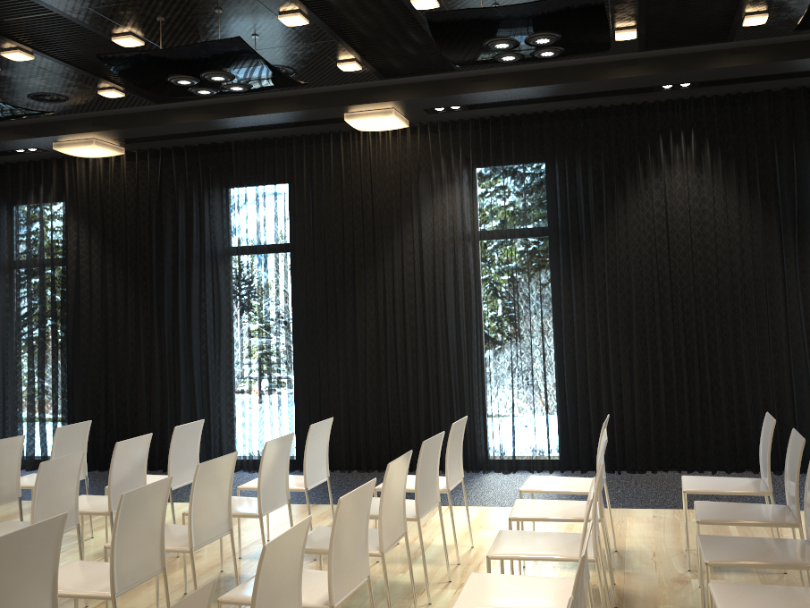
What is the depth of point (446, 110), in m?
7.600
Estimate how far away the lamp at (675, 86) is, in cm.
715.1
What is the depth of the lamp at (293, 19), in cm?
551.6
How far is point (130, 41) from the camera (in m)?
5.776
